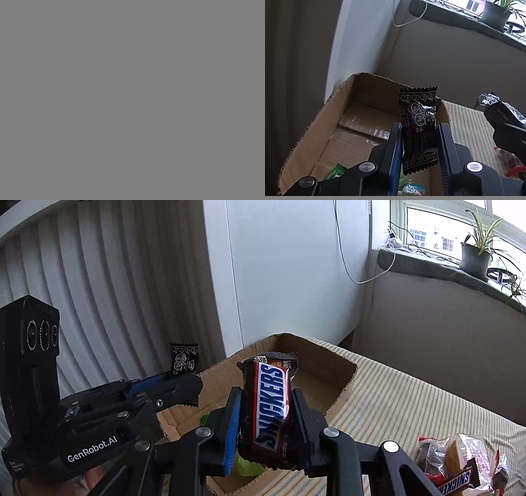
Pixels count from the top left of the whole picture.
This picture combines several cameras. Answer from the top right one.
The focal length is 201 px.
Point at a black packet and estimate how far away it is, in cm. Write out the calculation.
Pixel: (418, 121)
Edges: (417, 88), (419, 171)
Apparent span = sqrt((419 - 417)^2 + (171 - 88)^2) = 83 px
True span ≈ 5.0 cm
Depth = focal length * true span / apparent span = 201 * 5.0 / 83 = 12.1 cm
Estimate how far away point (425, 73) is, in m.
0.906
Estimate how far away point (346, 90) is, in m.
0.304
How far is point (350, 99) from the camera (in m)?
0.333
